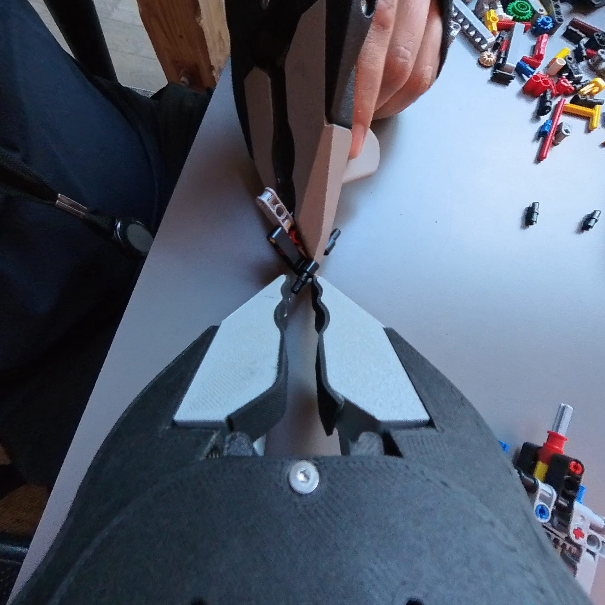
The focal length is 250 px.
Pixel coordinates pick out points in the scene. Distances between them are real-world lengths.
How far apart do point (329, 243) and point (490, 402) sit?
130 mm

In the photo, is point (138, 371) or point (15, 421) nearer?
point (138, 371)

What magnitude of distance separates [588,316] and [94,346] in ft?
1.235

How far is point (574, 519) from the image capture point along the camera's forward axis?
0.109 metres

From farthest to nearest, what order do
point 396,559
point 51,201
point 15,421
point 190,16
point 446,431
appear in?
point 190,16
point 15,421
point 51,201
point 446,431
point 396,559

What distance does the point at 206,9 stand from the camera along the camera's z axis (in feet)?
2.362

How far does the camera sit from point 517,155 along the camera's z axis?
0.616 feet

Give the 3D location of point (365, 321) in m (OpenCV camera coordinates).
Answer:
(0.025, 0.007, 0.099)

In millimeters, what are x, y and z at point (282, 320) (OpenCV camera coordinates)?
(-9, 8, 111)

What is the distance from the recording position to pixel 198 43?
76.0 cm

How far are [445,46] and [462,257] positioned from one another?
0.391 feet

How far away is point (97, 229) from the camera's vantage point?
0.567 feet

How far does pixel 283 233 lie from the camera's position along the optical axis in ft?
0.427

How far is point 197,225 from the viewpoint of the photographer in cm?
16.0

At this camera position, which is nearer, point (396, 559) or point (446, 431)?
point (396, 559)

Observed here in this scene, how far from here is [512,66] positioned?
0.199m

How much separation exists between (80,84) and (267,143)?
0.184 metres
